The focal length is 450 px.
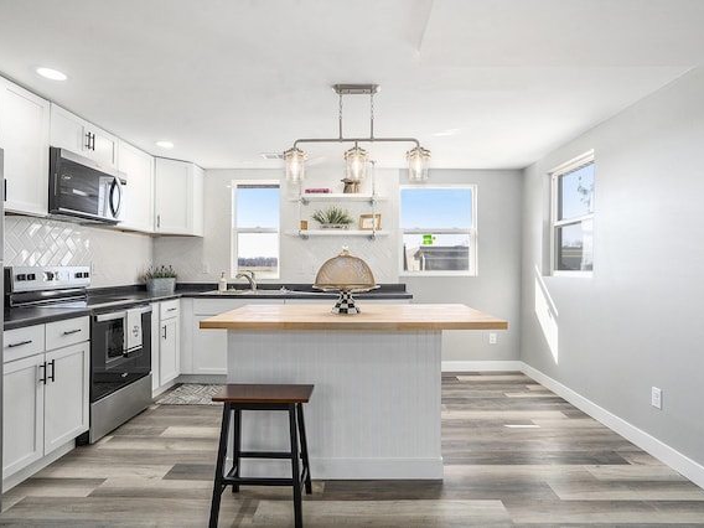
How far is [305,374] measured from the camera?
2.51 m

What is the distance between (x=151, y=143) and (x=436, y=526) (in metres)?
3.90

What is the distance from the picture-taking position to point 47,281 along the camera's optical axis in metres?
3.30

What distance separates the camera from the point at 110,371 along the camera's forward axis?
3.22 meters

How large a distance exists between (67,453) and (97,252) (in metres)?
1.91

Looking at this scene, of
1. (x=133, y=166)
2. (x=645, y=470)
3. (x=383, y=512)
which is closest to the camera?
(x=383, y=512)

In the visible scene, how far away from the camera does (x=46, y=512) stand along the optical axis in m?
2.21

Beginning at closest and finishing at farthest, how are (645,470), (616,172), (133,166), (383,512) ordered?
(383,512) → (645,470) → (616,172) → (133,166)

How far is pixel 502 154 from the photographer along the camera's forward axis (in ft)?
14.9

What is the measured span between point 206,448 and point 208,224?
9.56ft

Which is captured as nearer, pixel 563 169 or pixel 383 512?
pixel 383 512

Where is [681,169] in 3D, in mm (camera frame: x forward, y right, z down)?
(2678, 1972, -568)

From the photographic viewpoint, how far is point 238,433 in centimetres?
239

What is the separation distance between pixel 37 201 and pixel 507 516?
3404mm

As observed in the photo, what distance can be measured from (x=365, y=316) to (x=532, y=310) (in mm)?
3068

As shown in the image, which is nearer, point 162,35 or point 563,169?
point 162,35

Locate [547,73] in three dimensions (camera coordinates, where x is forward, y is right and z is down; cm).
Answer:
(267, 117, -114)

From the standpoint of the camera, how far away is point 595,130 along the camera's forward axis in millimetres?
3641

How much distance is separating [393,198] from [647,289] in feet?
9.26

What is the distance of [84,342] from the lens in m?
2.95

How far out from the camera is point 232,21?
6.97ft

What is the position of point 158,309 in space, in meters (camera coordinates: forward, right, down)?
(4.12, -1.79, 0.42)

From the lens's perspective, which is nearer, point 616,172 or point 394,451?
point 394,451
